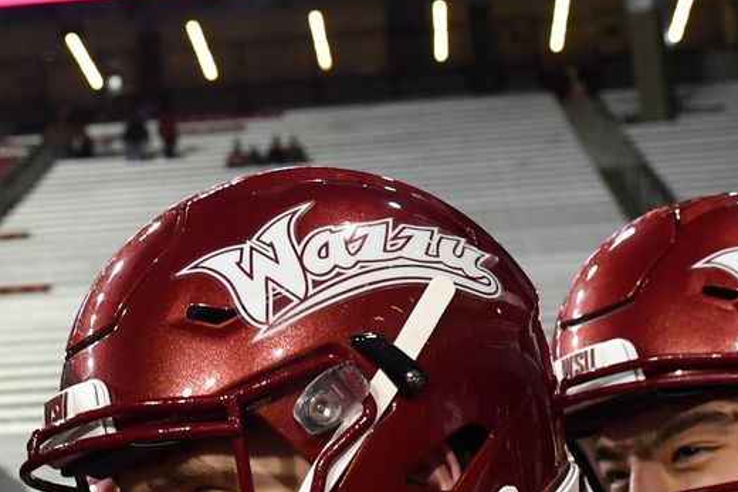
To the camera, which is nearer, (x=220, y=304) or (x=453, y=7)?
(x=220, y=304)

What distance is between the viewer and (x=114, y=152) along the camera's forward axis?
20230 millimetres

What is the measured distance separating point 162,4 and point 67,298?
970 cm

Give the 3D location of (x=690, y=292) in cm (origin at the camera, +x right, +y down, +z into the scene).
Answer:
(53, 8, 225)

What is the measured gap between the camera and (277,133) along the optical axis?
2056 cm

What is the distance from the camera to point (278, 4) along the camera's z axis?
23.7m

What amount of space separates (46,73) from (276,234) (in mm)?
25438

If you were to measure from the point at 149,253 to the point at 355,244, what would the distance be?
0.24 meters

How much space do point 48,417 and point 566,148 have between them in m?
17.5

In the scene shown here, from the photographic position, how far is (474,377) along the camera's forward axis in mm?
1494

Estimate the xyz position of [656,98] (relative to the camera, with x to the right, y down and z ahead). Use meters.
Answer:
(4.16, -2.13, 19.84)

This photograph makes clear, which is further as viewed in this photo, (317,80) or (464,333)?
(317,80)

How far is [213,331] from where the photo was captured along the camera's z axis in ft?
4.74

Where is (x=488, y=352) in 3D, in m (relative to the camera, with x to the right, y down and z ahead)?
(0.13, 0.12, 1.52)

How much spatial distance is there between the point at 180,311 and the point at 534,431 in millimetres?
424

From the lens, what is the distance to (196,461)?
4.74 feet

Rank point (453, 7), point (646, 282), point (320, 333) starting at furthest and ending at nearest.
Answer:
1. point (453, 7)
2. point (646, 282)
3. point (320, 333)

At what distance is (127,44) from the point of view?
25.4 m

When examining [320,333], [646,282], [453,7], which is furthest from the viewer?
[453,7]

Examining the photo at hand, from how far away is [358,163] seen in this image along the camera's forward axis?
1842 cm

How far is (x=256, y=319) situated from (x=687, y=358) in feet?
3.00

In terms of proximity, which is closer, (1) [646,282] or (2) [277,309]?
(2) [277,309]

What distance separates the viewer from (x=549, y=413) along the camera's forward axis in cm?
159
